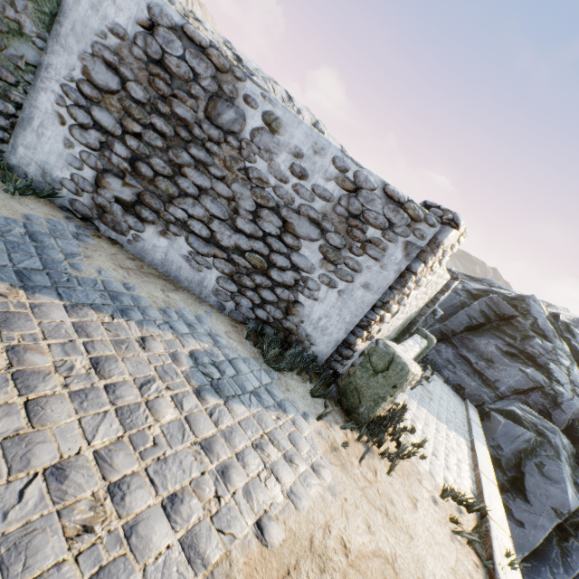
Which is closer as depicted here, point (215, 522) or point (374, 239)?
point (215, 522)

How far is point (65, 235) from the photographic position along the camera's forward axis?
12.1 feet

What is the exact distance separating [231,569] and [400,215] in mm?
4091

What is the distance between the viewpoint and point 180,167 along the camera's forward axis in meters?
3.99

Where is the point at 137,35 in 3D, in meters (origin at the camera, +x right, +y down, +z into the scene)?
(-1.86, -3.12, 3.56)

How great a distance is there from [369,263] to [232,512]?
11.1ft

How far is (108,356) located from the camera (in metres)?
2.58

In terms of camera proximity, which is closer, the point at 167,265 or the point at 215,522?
the point at 215,522

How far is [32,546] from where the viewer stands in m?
1.41

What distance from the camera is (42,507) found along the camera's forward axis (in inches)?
60.7

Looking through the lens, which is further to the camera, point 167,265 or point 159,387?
point 167,265

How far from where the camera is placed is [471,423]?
782 centimetres

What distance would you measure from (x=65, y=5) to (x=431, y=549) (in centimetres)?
749

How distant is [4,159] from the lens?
4.00 metres

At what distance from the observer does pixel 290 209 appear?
13.5 feet

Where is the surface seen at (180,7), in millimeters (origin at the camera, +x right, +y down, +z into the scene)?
(-4219, -10906, 11203)

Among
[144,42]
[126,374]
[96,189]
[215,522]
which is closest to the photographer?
[215,522]

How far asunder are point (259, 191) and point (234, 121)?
0.92m

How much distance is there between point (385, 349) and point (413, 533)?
2071mm

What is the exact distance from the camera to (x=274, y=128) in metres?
3.83

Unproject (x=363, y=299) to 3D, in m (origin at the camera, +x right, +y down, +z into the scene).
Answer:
(1.14, 0.16, 4.47)

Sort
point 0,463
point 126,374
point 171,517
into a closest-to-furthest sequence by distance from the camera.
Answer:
point 0,463 → point 171,517 → point 126,374

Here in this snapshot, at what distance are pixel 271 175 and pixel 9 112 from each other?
11.4 ft
